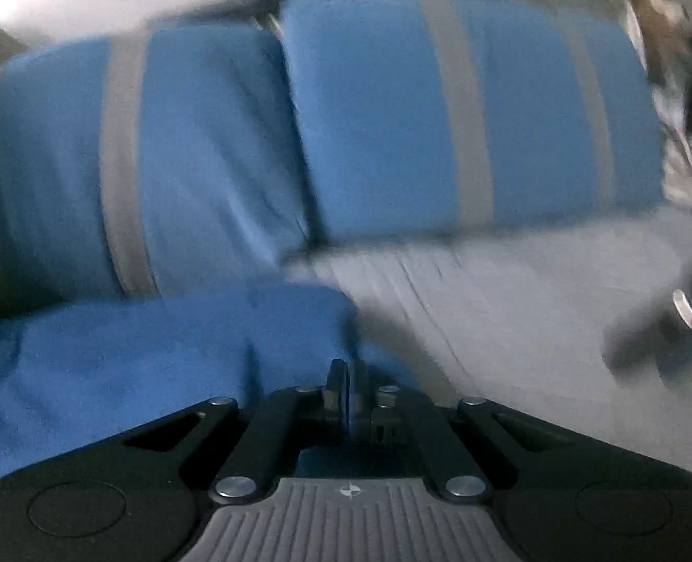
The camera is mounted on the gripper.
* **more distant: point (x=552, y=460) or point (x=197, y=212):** Point (x=197, y=212)
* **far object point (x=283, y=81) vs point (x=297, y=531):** Point (x=283, y=81)
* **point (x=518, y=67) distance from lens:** 15.9 inches
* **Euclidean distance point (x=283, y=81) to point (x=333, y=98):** 2.6 inches
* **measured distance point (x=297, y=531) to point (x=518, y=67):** 20.5 inches
